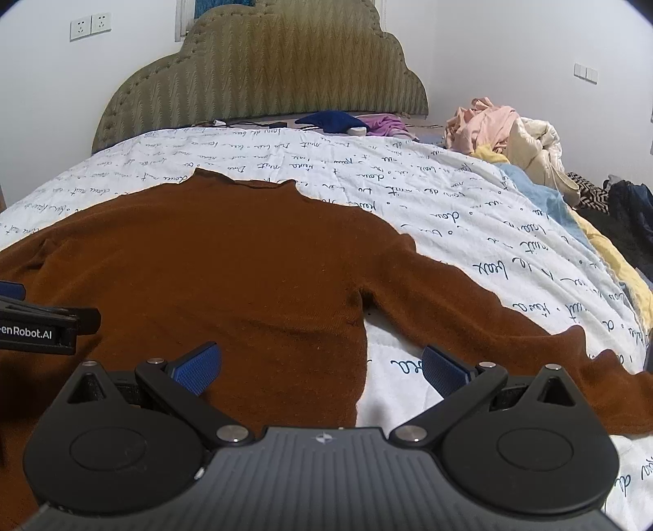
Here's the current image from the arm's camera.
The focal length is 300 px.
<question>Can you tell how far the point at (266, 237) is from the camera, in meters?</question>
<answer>0.315 m</answer>
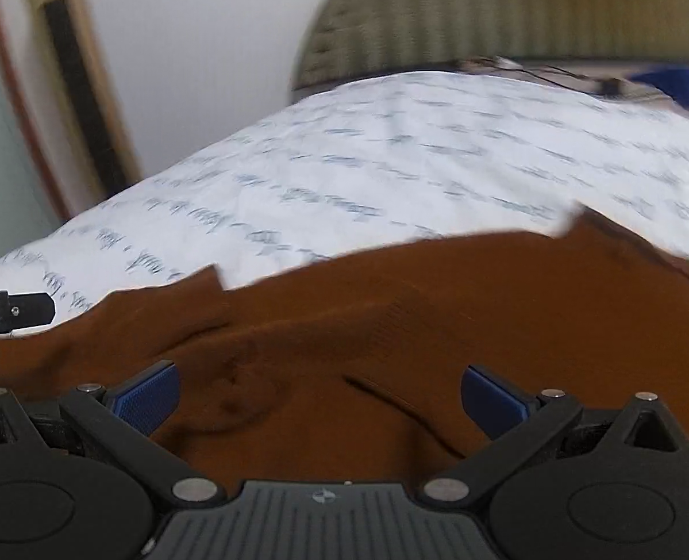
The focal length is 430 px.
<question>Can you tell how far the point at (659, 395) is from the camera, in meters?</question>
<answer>0.176 m</answer>
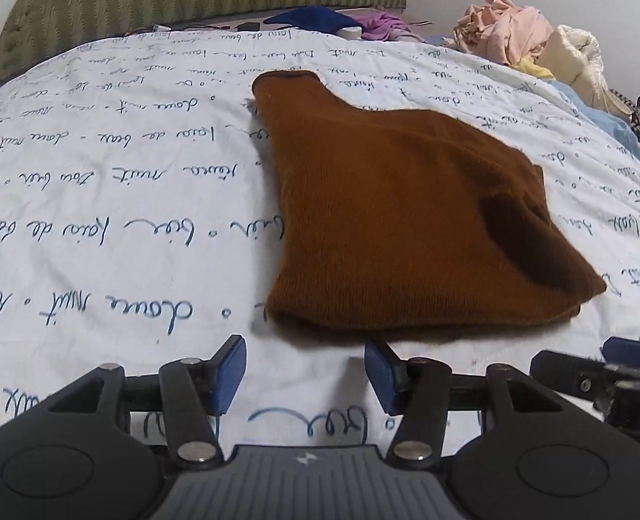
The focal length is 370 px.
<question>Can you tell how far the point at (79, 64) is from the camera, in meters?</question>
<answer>0.420 m</answer>
